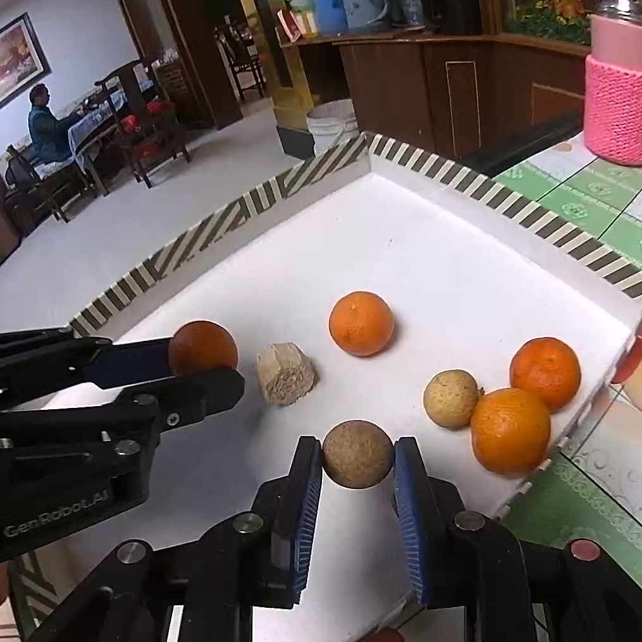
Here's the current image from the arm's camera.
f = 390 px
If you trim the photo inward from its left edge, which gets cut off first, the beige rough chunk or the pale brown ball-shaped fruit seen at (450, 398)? the beige rough chunk
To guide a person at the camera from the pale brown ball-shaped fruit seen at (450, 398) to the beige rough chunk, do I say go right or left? left
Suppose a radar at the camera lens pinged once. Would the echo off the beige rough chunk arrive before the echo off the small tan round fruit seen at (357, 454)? no
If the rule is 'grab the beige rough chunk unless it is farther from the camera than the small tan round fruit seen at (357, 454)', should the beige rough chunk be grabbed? no
